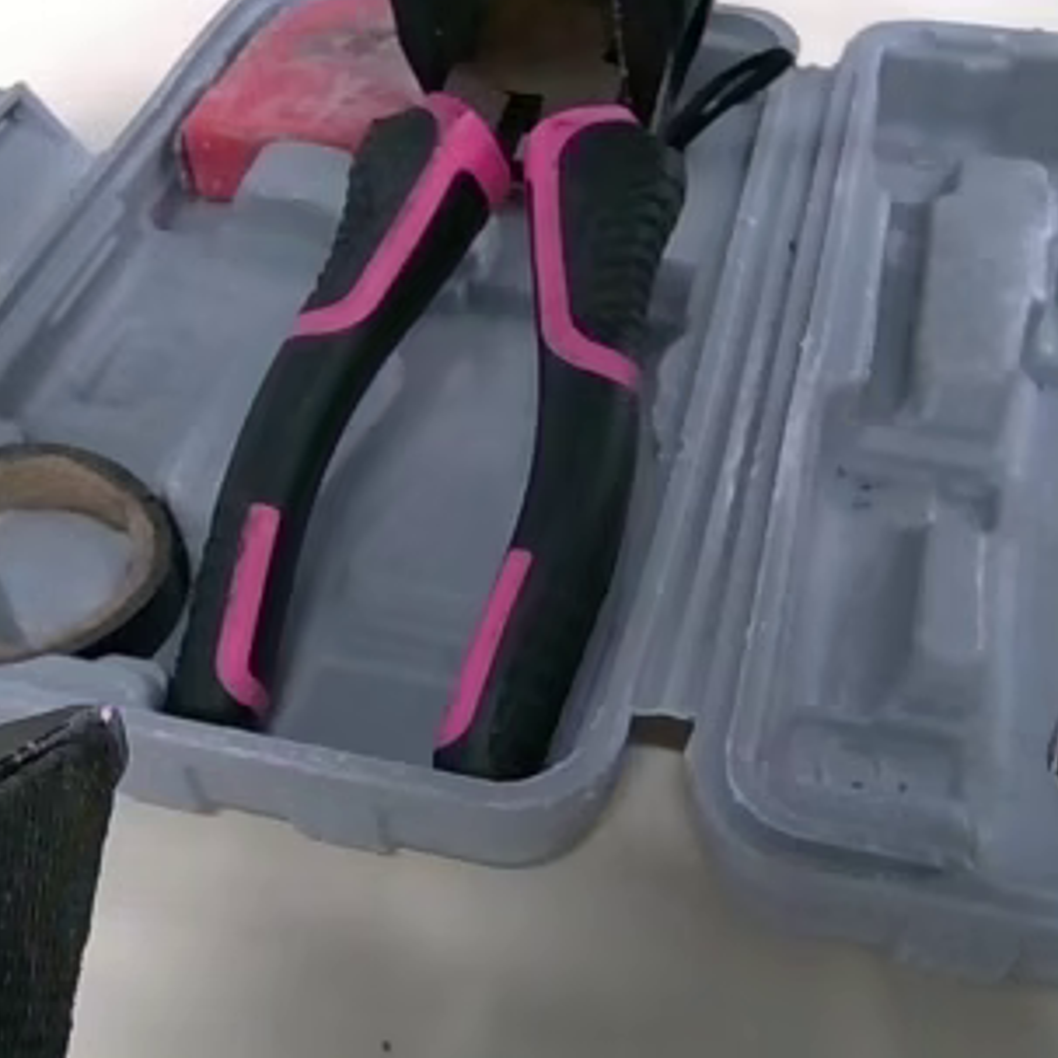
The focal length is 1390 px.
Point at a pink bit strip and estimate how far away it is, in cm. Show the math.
Pixel: (466, 151)
Edge pixels: (362, 324), (482, 119)
Apparent span = sqrt((482 - 362)^2 + (324 - 119)^2) = 238 px
Actual span: about 3.6 cm
Depth = focal length * actual span / apparent span = 1390 * 3.6 / 238 = 21.0 cm
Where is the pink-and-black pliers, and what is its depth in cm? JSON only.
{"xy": [549, 36], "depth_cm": 20.7}
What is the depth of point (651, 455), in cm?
20.9
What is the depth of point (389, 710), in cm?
18.8
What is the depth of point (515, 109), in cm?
20.7
